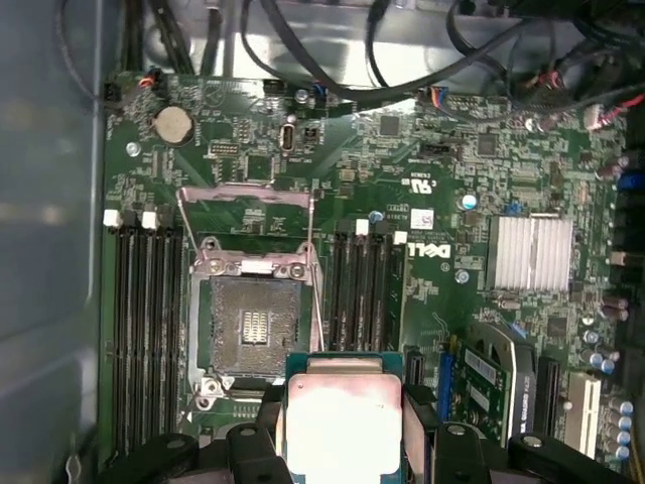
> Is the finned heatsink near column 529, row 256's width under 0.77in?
Nope
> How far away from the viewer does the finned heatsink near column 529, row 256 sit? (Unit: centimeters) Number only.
23.1
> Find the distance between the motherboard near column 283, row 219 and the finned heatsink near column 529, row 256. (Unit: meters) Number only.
0.145
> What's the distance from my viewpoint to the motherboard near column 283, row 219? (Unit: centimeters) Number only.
23.5
